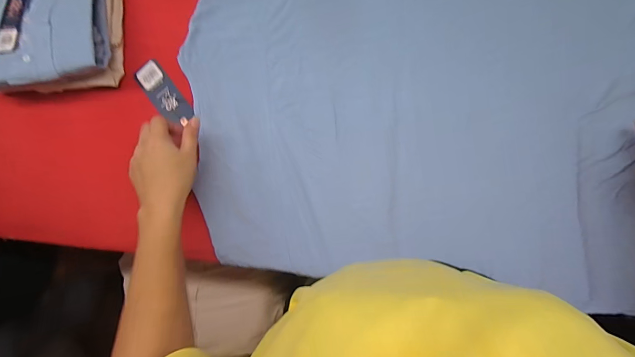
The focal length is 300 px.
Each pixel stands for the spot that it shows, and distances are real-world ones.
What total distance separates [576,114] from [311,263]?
1.307 ft

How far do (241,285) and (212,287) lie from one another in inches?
2.30

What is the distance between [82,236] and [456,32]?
2.552ft

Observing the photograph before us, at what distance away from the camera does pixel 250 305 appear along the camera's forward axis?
0.647 meters

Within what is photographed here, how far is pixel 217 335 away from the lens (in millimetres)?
630

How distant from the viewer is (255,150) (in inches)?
16.80

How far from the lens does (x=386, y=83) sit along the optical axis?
1.348 ft

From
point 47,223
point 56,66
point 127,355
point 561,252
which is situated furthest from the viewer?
point 47,223

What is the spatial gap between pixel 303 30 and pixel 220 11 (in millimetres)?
125

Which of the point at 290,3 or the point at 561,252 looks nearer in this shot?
the point at 561,252

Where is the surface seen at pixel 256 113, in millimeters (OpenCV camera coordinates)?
(-88, -95, 429)

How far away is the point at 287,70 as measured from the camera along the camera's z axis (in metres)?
0.429

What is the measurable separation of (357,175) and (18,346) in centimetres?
120.5

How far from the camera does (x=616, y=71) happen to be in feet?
1.217

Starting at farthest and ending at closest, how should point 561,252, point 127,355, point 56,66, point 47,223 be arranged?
1. point 47,223
2. point 56,66
3. point 561,252
4. point 127,355

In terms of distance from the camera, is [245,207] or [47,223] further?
[47,223]

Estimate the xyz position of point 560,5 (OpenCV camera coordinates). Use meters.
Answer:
(0.313, -0.223, 0.382)

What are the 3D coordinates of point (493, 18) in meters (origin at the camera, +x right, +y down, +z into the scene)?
(0.235, -0.214, 0.395)

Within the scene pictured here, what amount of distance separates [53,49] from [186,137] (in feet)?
0.787

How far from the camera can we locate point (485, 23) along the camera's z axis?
0.398 metres

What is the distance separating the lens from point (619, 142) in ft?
1.207

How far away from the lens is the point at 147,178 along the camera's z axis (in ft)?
1.124

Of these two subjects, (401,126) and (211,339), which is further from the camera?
(211,339)
